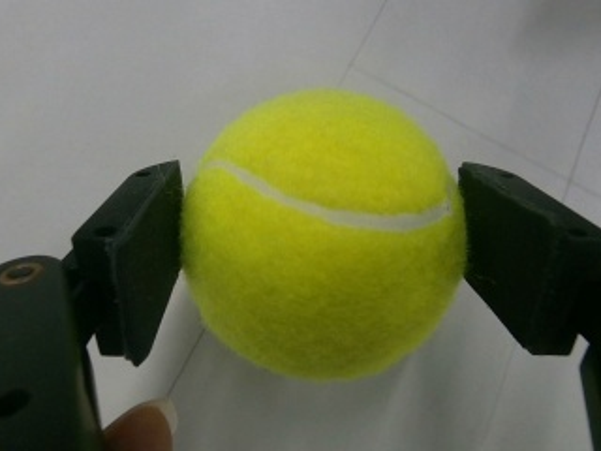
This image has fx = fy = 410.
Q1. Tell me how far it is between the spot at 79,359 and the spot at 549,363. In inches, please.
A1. I'd say 5.5 inches.

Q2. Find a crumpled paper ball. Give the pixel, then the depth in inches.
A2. I don't see a crumpled paper ball.

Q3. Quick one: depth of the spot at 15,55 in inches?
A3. Around 5.3 inches.

